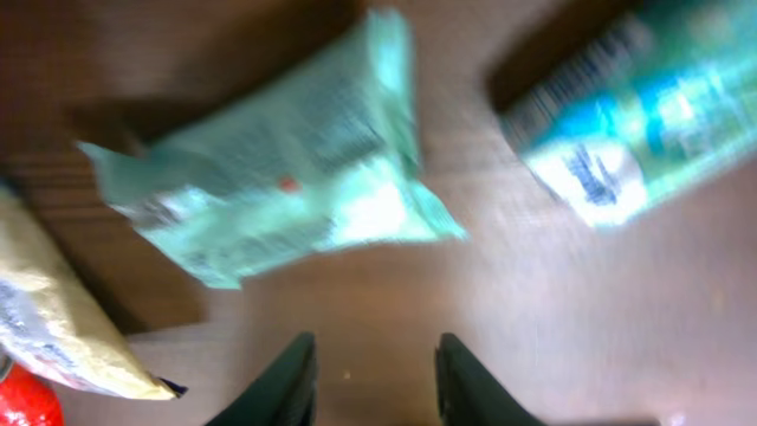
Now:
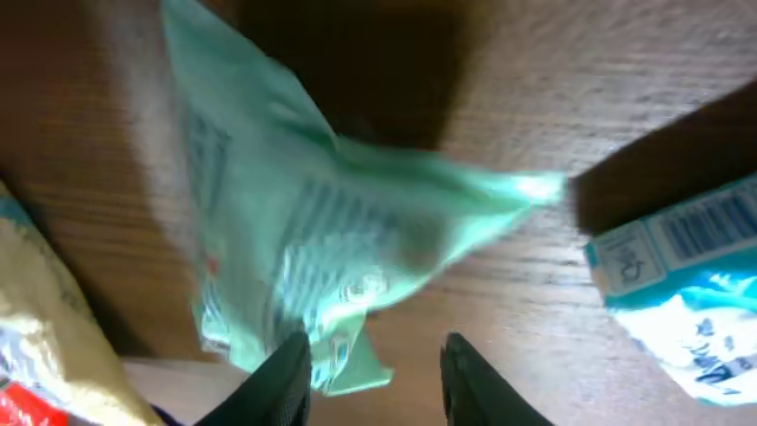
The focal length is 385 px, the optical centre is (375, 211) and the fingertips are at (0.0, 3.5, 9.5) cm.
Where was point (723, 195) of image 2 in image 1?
[577, 56]
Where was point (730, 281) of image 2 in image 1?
[588, 110]
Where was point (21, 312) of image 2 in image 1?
[31, 268]
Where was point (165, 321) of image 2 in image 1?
[152, 286]
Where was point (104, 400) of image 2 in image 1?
[112, 359]
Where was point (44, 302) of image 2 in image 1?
[45, 262]
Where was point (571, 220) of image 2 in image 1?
[485, 103]
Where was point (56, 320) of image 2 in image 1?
[59, 279]
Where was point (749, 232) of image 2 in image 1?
[591, 73]
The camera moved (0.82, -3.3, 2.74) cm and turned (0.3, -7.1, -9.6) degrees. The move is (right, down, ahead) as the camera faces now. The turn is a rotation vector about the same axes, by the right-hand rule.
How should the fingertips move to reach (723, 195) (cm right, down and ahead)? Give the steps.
Match in image 1: (577, 56)
Lens distortion: small
With the camera's turn undone = (577, 56) rotated by (-0.3, 7.1, 9.6) degrees = (667, 89)
Parallax in y = 89 - 195 = -106 px
Pixels from centre = 89 - 211 = -122 px
Depth = (focal length · move down - pixels from centre · move ahead) / parallax = (385 · (-3.3) - (-122) · 2.74) / (-106) = (-1270.5 - (-334.28)) / (-106) = -936.22 / (-106) = 8.8 cm
Right of the camera = (x - centre x) · depth / focal length = (723 - 375) · 8.8 / 385 = 8.0 cm
Down from the camera = (y - centre y) · depth / focal length = (195 - 211) · 8.8 / 385 = -0.4 cm
Offset = (right, down, depth) - fingertips = (8.0, -0.4, 8.8) - (0.0, 3.5, 9.5) = (8.0, -3.9, -0.7) cm
Between the fingers? no
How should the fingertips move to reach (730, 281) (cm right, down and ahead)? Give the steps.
Match in image 1: (588, 110)
Lens distortion: small
With the camera's turn undone = (588, 110) rotated by (-0.3, 7.1, 9.6) degrees = (670, 148)
Parallax in y = 148 - 281 = -133 px
Pixels from centre = 148 - 211 = -63 px
Depth = (focal length · move down - pixels from centre · move ahead) / parallax = (385 · (-3.3) - (-63) · 2.74) / (-133) = (-1270.5 - (-172.62)) / (-133) = -1097.88 / (-133) = 8.3 cm
Right of the camera = (x - centre x) · depth / focal length = (730 - 375) · 8.3 / 385 = 7.7 cm
Down from the camera = (y - centre y) · depth / focal length = (281 - 211) · 8.3 / 385 = 1.5 cm
Offset = (right, down, depth) - fingertips = (7.7, 1.5, 8.3) - (0.0, 3.5, 9.5) = (7.7, -2.0, -1.2) cm
Between the fingers? no
